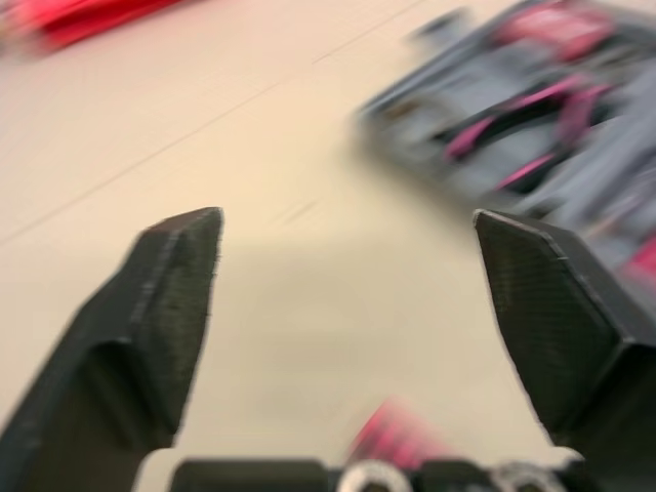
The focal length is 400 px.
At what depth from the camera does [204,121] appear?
0.259 m

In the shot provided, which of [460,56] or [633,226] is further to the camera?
[460,56]

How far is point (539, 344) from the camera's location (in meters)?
0.070

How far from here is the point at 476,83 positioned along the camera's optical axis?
23.3 centimetres

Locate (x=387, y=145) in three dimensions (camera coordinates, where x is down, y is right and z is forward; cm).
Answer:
(-5.4, 3.2, 21.7)

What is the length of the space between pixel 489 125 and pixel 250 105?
0.486 feet

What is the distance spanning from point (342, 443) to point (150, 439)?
0.238 feet

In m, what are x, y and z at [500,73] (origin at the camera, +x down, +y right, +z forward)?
(-0.102, 0.102, 0.237)

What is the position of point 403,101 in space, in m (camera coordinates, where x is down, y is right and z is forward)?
(-0.081, 0.042, 0.226)

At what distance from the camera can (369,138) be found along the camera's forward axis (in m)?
0.226

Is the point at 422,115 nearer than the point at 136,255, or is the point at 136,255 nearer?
the point at 136,255

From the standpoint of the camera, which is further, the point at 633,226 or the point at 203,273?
the point at 633,226

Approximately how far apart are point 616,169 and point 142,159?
0.253m

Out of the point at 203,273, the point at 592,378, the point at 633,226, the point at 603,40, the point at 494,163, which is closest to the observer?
the point at 592,378

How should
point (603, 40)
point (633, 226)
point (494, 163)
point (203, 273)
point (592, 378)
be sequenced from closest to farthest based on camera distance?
point (592, 378), point (203, 273), point (633, 226), point (494, 163), point (603, 40)

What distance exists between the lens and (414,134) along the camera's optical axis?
0.213 m

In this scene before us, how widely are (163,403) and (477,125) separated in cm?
19.9

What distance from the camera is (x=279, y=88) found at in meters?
0.268

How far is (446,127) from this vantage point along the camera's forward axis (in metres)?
0.213

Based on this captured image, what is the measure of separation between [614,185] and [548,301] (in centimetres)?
14.6

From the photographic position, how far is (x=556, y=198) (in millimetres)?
174

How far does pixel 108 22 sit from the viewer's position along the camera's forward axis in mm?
334

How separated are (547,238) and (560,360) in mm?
21
